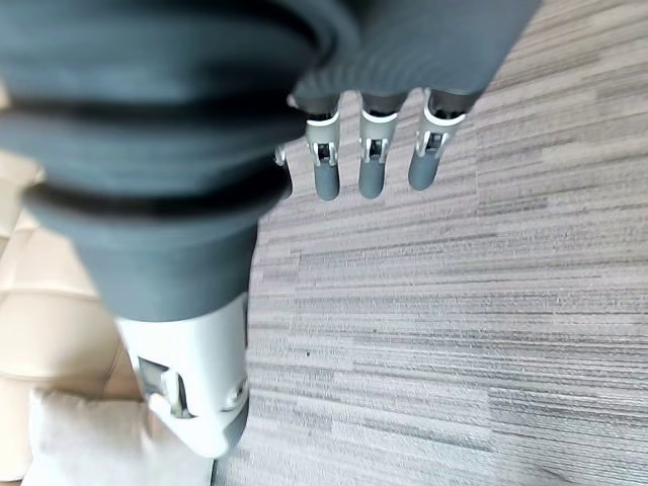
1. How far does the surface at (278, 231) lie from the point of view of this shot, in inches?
37.9 in.
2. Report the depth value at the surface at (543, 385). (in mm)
Roughly 542 mm from the viewpoint.
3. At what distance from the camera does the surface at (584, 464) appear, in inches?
Depth: 19.1 in.
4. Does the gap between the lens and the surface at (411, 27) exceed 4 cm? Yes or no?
yes
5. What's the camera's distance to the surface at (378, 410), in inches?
It's about 26.4 in away.
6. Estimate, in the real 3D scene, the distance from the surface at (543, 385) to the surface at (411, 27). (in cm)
Estimated: 66.4 cm.
